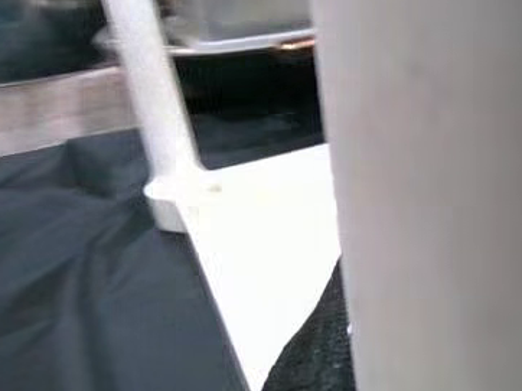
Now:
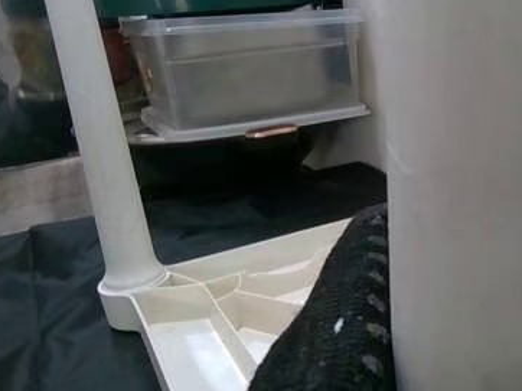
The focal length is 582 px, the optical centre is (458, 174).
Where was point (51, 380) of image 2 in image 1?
[101, 293]
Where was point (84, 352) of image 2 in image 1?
[131, 267]
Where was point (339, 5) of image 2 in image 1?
out of view
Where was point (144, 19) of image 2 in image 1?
out of view
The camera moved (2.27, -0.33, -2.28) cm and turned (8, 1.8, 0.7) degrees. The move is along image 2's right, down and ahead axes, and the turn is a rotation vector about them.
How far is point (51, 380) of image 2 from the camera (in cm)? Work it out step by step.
Match in image 1: (101, 293)
Lens distortion: too large to triangulate
Depth by eye ≈ 34.0 cm
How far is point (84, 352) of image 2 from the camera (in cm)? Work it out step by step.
Match in image 1: (131, 267)
Lens distortion: too large to triangulate
Depth by eye ≈ 36.4 cm
